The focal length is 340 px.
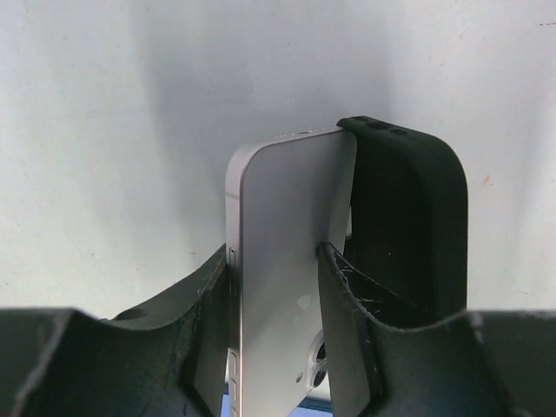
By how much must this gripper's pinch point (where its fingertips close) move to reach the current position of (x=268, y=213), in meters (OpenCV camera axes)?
(-0.003, -0.017, -0.028)

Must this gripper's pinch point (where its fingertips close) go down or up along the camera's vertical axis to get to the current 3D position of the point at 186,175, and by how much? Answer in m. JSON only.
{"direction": "up", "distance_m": 0.034}

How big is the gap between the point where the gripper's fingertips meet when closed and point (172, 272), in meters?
0.061

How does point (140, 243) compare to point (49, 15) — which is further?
point (140, 243)

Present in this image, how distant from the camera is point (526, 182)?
0.173 m

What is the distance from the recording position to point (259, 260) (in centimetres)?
12.5

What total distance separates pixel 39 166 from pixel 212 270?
0.101 m

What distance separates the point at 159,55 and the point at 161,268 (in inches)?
3.93

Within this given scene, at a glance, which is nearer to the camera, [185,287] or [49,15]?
[185,287]

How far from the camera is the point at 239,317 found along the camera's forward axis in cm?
12.7

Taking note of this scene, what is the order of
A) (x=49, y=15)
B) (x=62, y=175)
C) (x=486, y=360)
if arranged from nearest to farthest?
(x=486, y=360), (x=49, y=15), (x=62, y=175)

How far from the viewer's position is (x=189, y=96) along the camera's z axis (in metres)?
0.143

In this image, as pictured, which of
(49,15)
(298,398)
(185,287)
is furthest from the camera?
(298,398)

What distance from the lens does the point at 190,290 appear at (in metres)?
0.093

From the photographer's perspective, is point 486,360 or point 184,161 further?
point 184,161

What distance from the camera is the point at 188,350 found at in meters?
0.071

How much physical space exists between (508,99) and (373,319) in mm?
144

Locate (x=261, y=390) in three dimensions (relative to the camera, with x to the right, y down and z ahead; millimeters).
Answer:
(-9, 81, 153)

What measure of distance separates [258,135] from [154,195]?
0.056 metres

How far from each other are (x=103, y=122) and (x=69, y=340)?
13.0cm

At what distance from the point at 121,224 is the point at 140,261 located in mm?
22

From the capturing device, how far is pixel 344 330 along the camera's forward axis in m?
0.085

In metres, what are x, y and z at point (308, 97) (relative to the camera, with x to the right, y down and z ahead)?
(0.012, -0.050, 0.148)

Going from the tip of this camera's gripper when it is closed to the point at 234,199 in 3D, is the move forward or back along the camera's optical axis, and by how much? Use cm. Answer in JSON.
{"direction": "back", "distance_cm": 3.8}

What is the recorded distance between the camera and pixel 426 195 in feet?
0.390

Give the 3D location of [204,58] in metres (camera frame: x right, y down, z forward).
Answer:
(-0.031, -0.063, 0.138)

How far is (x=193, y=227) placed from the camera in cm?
16.6
